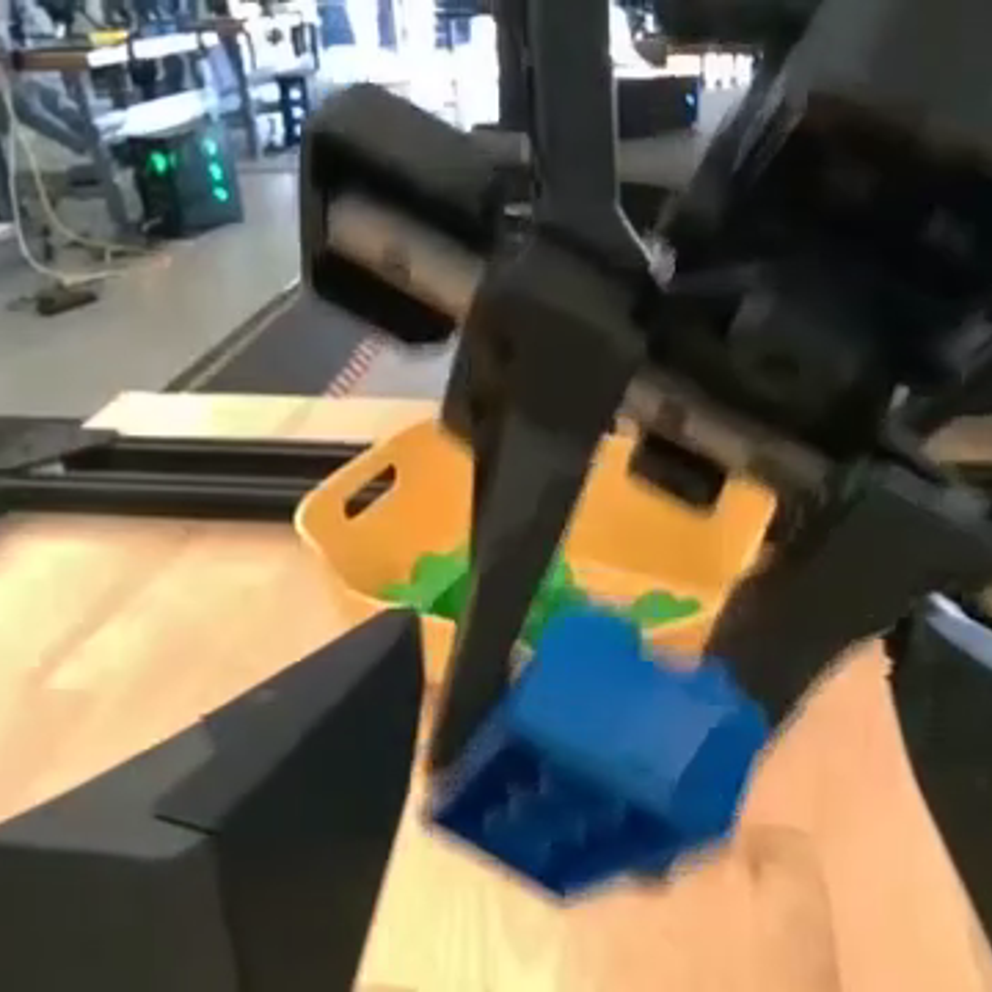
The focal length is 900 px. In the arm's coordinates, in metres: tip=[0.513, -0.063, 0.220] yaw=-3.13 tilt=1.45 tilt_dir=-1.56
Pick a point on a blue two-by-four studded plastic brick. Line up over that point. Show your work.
Blue two-by-four studded plastic brick: at (593, 783)
Going straight down, the gripper lands at: (651, 746)
Offset right in the image ≈ -0.007 m
Offset up in the image ≈ -0.003 m
Image right, in the arm's axes = (cos(yaw), sin(yaw)) = (cos(-3.13), sin(-3.13)) = (-1.000, -0.012)
Image up, in the arm's axes = (-sin(yaw), cos(yaw)) = (0.012, -1.000)
Move = offset right · image right + offset up · image up = -0.007 · (-1.000, -0.012) + (-0.003) · (0.012, -1.000) = (0.007, 0.003) m
New position = tip + move = (0.513, -0.063) + (0.007, 0.003) = (0.520, -0.060) m
Length of the move = √(0.007² + 0.003²) = 0.008 m
Lined up before the move (within 0.02 m)? 0.008 < 0.02, so yes
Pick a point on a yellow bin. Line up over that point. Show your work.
Yellow bin: at (648, 546)
Going straight down, the gripper lands at: (651, 746)
Offset right in the image ≈ 0.029 m
Offset up in the image ≈ 0.332 m
Image right, in the arm's axes = (cos(yaw), sin(yaw)) = (cos(-3.13), sin(-3.13)) = (-1.000, -0.012)
Image up, in the arm's axes = (-sin(yaw), cos(yaw)) = (0.012, -1.000)
Move = offset right · image right + offset up · image up = 0.029 · (-1.000, -0.012) + 0.332 · (0.012, -1.000) = (-0.025, -0.332) m
New position = tip + move = (0.513, -0.063) + (-0.025, -0.332) = (0.488, -0.395) m
Length of the move = √((-0.025)² + (-0.332)²) = 0.333 m
Lined up before the move (within 0.02 m)? 0.333 ≥ 0.02, so no
